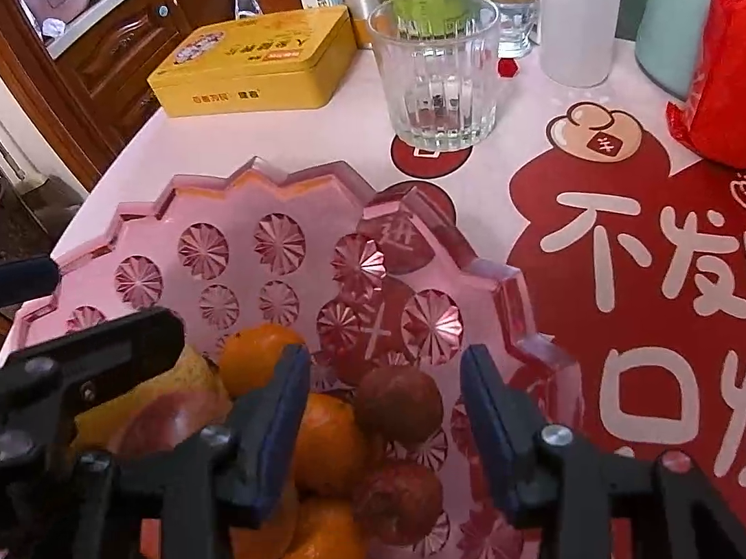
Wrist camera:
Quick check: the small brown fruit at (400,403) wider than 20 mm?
Yep.

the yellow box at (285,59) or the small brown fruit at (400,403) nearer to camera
The small brown fruit.

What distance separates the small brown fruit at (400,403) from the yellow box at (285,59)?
Around 26.5 cm.

